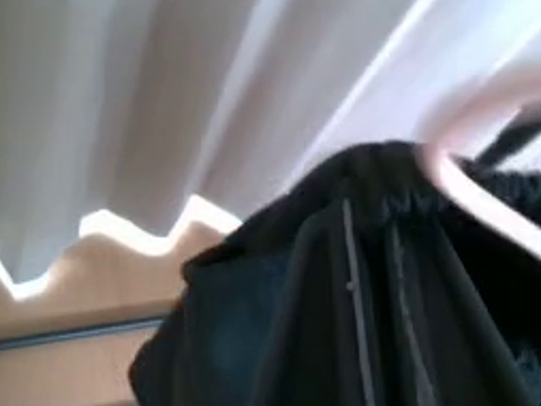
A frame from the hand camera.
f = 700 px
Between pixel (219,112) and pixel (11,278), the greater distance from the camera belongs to pixel (11,278).
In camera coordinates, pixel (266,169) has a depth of 1.212 meters.
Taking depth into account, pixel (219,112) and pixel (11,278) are 0.558 meters apart.
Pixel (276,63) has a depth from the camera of 0.959 meters.
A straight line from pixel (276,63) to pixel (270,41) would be 0.045 meters long.
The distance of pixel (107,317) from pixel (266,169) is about 0.431 meters.
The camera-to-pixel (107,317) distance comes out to 1.340 meters.
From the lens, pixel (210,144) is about 1.117 meters away.
